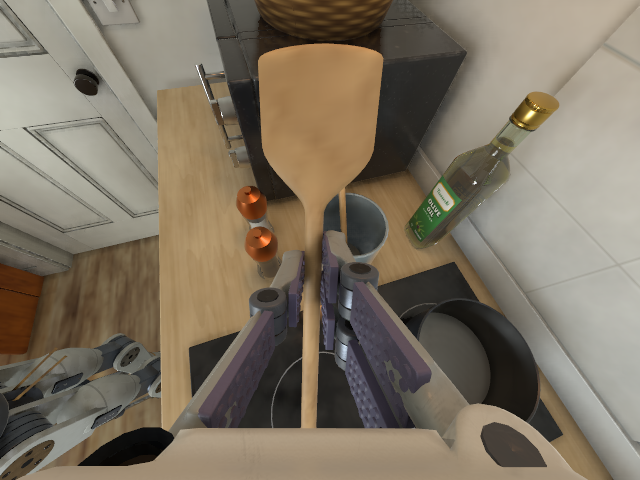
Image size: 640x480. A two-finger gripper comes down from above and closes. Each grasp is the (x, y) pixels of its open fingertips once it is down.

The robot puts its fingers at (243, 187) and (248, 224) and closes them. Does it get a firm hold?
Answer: Yes

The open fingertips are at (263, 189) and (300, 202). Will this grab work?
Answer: No

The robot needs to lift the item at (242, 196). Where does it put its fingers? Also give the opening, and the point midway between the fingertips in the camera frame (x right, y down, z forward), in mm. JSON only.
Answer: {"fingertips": [[230, 210], [272, 198]], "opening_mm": 69, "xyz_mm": [-112, -59, 376]}

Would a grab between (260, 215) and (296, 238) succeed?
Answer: No

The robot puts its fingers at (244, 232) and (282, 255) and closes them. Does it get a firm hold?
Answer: Yes

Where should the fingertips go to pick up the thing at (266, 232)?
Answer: [[239, 254], [283, 237]]

